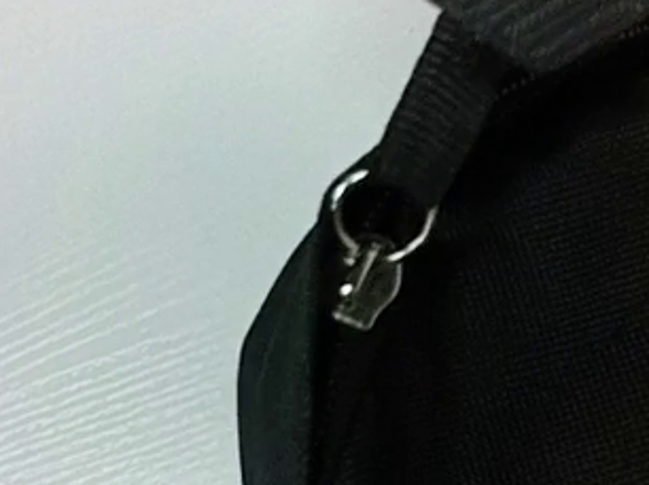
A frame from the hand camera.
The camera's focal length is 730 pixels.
closest to cam between the spot at (259, 58) and the spot at (77, 483)?
the spot at (77, 483)
closest to cam between the spot at (410, 339) and the worktop located at (3, 329)?
the spot at (410, 339)
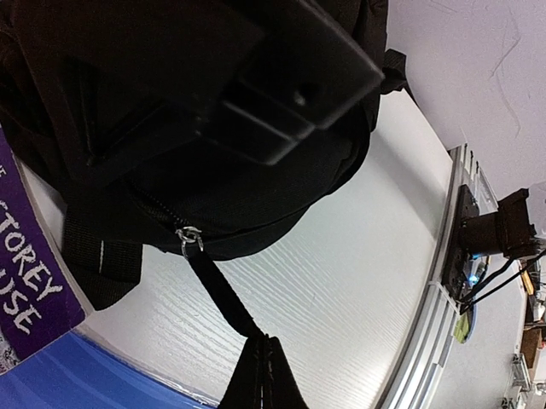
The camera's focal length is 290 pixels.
closest to cam between the spot at (370, 309) and the spot at (489, 330)?
the spot at (370, 309)
closest to cam between the spot at (479, 123) and the spot at (424, 387)?
the spot at (424, 387)
